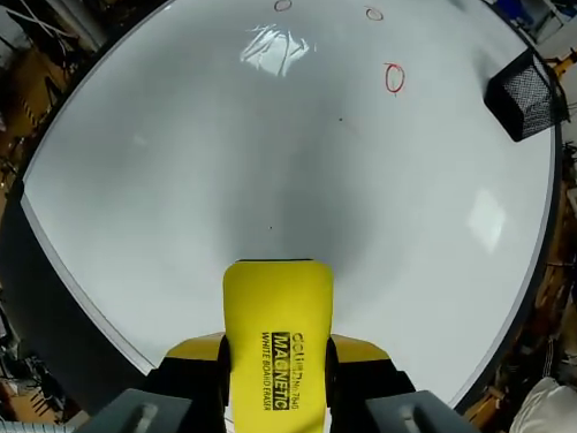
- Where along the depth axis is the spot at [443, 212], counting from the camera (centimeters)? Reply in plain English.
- The camera's distance to the spot at [443, 212] comes out to 18.0 cm.
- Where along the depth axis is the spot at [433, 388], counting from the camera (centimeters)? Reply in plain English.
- Along the camera's viewing axis, the spot at [433, 388] is 16.2 cm out.
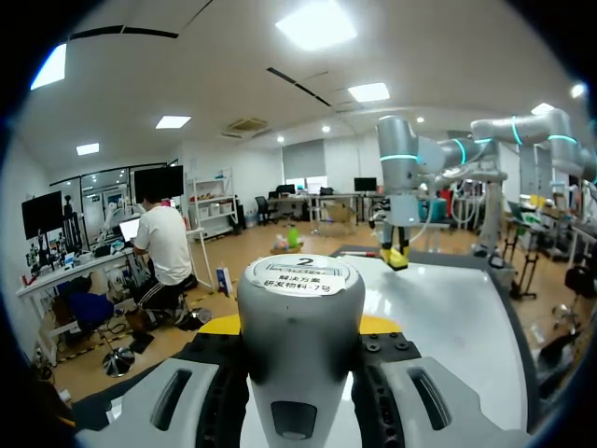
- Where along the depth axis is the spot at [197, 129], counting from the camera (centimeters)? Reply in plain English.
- The camera's distance to the spot at [197, 129] comes out to 342.2 cm.
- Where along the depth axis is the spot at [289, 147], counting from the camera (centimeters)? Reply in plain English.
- Along the camera's viewing axis, the spot at [289, 147] is 577.2 cm out.
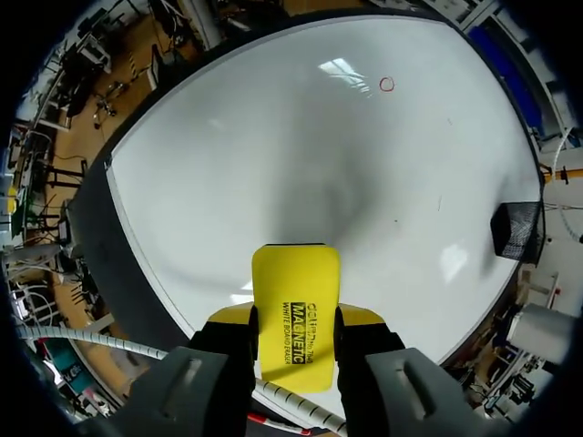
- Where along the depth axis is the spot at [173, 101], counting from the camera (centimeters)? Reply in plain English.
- The camera's distance to the spot at [173, 101] comes out to 17.2 cm.
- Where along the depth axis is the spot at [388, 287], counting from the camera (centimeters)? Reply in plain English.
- Along the camera's viewing axis, the spot at [388, 287] is 18.5 cm out.
